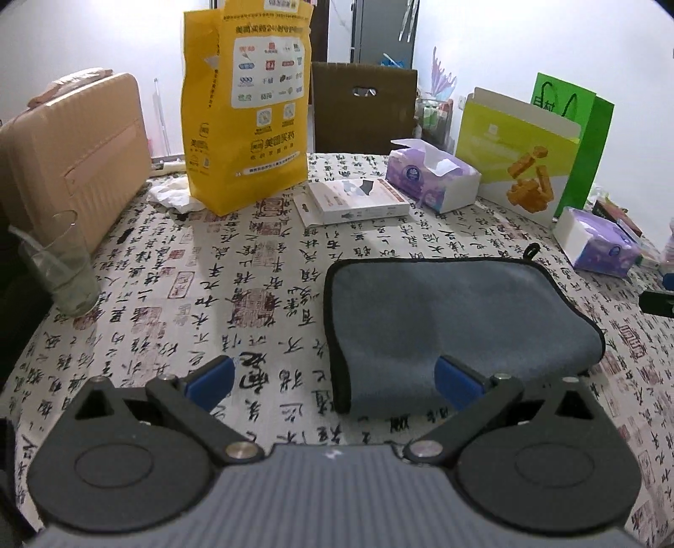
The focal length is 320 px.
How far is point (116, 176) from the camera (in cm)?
39.6
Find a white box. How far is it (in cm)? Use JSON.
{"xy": [328, 202], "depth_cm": 43.3}
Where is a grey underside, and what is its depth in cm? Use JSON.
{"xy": [497, 316], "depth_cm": 30.2}
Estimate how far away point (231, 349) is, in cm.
27.8
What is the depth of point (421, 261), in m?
0.37
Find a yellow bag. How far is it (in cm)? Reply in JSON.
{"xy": [244, 107], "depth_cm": 34.2}
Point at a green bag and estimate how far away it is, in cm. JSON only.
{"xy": [572, 101], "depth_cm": 39.4}
